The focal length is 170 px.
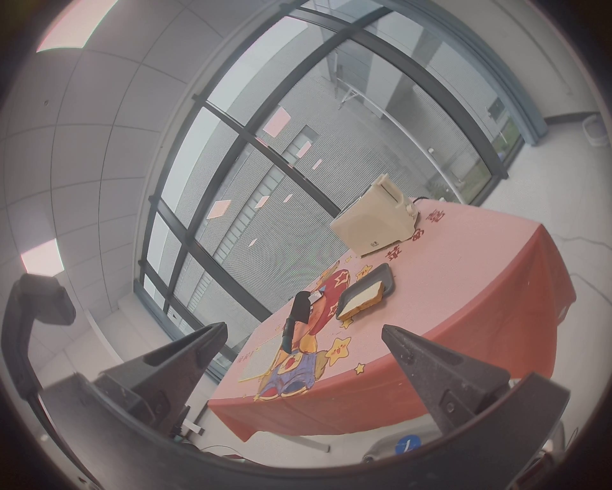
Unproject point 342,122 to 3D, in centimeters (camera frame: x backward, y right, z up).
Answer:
(-115.1, 29.9, 100.5)

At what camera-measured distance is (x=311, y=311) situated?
549mm

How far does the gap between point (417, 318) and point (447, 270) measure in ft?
0.312

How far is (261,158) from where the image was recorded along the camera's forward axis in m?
1.405

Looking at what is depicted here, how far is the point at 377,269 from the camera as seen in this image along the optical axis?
39.0cm

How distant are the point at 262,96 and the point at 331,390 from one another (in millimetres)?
1921

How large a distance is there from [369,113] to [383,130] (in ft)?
0.580

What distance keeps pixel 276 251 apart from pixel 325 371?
145.0 cm

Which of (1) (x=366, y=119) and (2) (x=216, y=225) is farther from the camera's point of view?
(2) (x=216, y=225)

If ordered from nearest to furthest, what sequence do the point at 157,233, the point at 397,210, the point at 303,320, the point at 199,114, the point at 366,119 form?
the point at 397,210, the point at 303,320, the point at 366,119, the point at 199,114, the point at 157,233

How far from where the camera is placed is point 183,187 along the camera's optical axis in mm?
1687

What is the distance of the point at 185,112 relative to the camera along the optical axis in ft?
4.187

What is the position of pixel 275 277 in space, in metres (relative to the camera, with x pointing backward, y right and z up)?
(-1.763, -0.323, -0.352)

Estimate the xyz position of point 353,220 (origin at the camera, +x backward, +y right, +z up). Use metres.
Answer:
(-0.462, 0.136, 0.070)

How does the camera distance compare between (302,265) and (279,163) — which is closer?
(279,163)

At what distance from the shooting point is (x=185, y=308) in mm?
2388

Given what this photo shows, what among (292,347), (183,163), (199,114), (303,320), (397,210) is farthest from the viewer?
(183,163)

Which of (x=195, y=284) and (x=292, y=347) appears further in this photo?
(x=195, y=284)

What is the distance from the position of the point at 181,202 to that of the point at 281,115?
5.193 feet

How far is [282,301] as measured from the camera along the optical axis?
184.3cm

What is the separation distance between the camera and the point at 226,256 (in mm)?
1846

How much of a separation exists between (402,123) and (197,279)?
2.933 m

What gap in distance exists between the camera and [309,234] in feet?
4.984
